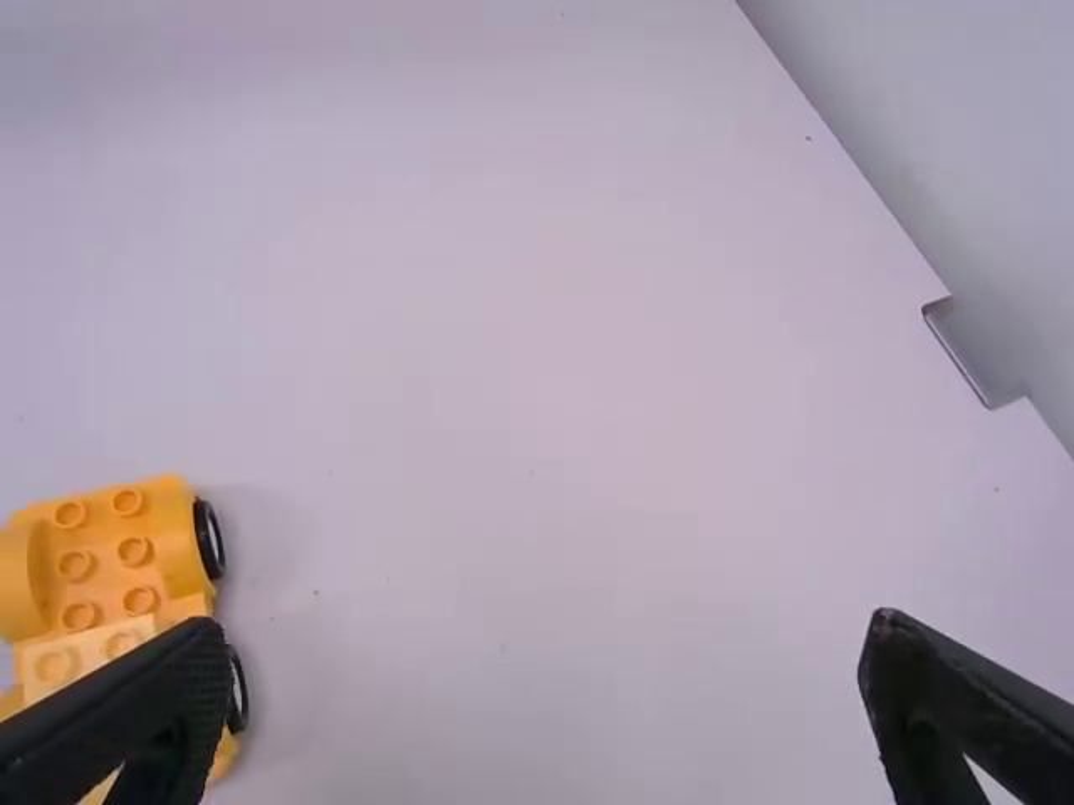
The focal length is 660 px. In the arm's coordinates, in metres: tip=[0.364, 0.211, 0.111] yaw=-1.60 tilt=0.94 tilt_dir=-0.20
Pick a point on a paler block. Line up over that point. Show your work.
Paler block: at (66, 663)
Where the gripper would land: (447, 705)
Gap right in the image ≈ -0.105 m
Gap up in the image ≈ 0.007 m
Image right, in the arm's axes = (cos(yaw), sin(yaw)) = (cos(-1.60), sin(-1.60)) = (-0.029, -1.000)
Image up, in the arm's axes = (-sin(yaw), cos(yaw)) = (1.000, -0.029)
Move = gap right * image right + gap up * image up = -0.105 * (-0.029, -1.000) + 0.007 * (1.000, -0.029) = (0.010, 0.105) m
New position = tip + move = (0.364, 0.211) + (0.010, 0.105) = (0.374, 0.316) m
Distance to move = sqrt(0.010^2 + 0.105^2) = 0.105 m
Already lined up (within 0.02 m)? 0.105 >= 0.02, so no
